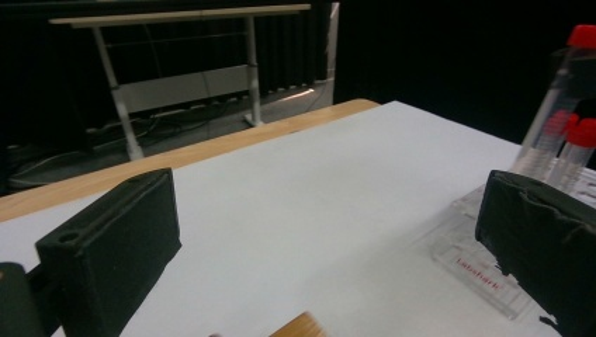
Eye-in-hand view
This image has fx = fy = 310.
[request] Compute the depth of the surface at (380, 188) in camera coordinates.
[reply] It's roughly 40.0 centimeters from the lens.
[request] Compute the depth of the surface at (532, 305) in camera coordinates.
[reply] It's roughly 25.9 centimeters from the lens.
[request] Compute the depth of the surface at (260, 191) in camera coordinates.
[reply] It's roughly 39.5 centimeters from the lens.
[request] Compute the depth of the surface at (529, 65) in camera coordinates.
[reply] It's roughly 81.9 centimeters from the lens.
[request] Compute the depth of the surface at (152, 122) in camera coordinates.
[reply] It's roughly 200.8 centimeters from the lens.
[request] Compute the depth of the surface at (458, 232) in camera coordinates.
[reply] It's roughly 27.6 centimeters from the lens.
